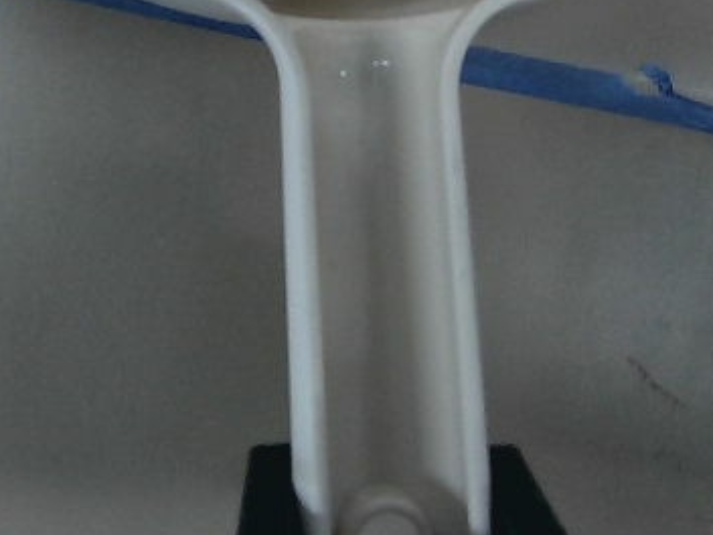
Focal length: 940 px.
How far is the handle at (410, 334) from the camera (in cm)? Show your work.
Actual size ≈ 2.9 cm
Edges: (291, 341), (475, 331)
Apparent size = √((475 - 291)² + (341 - 331)²) = 184 px
Distance from the camera = focal length · actual size / apparent size = 940 · 2.9 / 184 = 14.8 cm
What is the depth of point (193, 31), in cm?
24.1
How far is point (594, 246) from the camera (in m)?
0.235
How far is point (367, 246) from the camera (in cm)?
15.5
